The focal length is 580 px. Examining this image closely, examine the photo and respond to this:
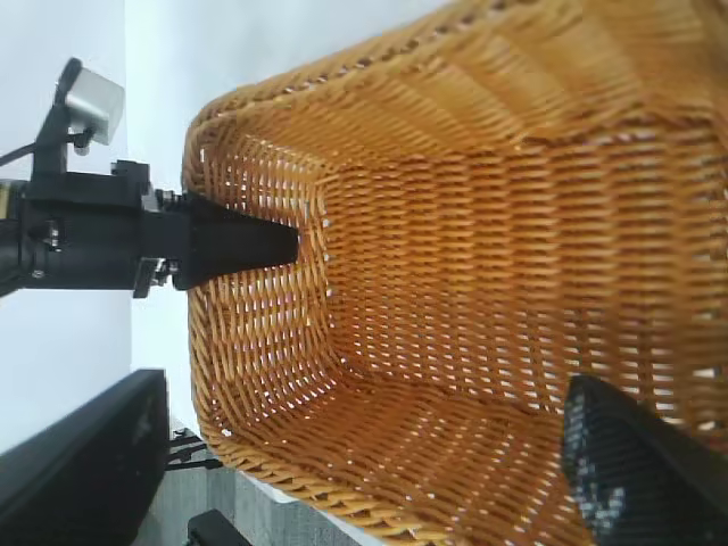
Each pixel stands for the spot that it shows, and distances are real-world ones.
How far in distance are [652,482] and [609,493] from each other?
0.048ft

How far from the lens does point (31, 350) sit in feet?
2.26

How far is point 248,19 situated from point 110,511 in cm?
43.6

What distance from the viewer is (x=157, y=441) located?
11.5 centimetres

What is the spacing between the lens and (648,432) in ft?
0.31

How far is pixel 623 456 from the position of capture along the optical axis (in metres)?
0.10

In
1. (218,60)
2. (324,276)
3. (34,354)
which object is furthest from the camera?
(34,354)

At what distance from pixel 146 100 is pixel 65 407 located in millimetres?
392

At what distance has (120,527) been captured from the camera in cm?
10.0

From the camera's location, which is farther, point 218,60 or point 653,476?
point 218,60

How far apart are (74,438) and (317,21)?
36.5 centimetres

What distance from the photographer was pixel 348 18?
377 millimetres

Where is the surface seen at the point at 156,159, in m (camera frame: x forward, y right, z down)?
(0.590, -0.213, -0.102)

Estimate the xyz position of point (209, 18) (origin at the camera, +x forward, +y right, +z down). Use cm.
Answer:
(50.6, -13.6, -20.8)

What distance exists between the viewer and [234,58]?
1.570 feet

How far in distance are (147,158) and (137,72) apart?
9.6cm

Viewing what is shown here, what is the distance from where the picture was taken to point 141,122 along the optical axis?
2.017ft

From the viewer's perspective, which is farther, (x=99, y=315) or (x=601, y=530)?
(x=99, y=315)

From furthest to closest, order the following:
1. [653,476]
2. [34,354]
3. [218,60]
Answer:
[34,354] → [218,60] → [653,476]

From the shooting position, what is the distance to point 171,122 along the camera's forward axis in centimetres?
56.5

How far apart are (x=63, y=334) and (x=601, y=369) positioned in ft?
2.17

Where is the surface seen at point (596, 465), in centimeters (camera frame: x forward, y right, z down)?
(10.8, 4.2, 3.8)

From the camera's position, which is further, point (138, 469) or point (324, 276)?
point (324, 276)
